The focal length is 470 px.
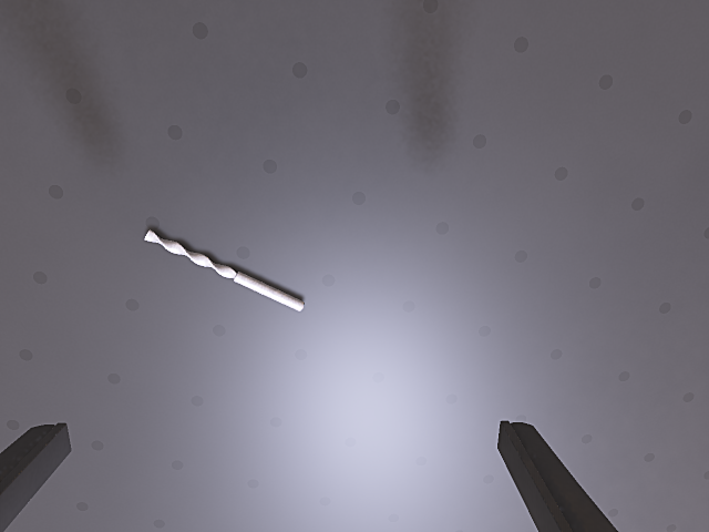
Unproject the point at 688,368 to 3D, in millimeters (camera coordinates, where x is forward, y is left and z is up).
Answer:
(169, -121, -37)

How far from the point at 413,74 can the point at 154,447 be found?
151mm

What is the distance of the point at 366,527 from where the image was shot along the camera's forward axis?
183mm

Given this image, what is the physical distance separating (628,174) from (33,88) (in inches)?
6.92

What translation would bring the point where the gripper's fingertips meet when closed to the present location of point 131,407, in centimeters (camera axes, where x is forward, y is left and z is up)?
(7.0, 6.4, -1.6)

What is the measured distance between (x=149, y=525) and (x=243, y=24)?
0.177 m

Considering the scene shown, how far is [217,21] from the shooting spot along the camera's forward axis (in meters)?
0.126

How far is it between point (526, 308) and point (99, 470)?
161 millimetres

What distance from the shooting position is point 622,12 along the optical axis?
0.431ft

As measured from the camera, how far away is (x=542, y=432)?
0.174m

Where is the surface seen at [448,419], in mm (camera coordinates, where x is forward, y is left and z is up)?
(170, -34, -56)

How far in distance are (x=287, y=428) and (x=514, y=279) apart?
0.310ft

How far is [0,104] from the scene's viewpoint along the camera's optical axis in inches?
5.09

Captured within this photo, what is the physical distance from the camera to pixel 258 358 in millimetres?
158

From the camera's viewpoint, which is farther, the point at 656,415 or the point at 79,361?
the point at 656,415

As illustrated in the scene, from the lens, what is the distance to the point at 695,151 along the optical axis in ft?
0.475

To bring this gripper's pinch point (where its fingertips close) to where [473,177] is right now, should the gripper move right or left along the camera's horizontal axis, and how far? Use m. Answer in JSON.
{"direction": "right", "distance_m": 0.050}

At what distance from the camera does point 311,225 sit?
0.145m

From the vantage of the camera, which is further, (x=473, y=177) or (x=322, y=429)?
(x=322, y=429)

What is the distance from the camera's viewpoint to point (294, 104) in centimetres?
13.4

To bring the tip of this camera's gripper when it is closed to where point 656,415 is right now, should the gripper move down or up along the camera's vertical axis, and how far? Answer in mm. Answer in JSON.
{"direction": "down", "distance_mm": 23}

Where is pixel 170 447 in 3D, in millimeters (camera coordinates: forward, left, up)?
(167, 66, -64)

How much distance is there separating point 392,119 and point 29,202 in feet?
0.360

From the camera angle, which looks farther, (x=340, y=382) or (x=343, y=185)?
(x=340, y=382)

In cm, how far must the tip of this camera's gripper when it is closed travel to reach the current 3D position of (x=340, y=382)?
7.3
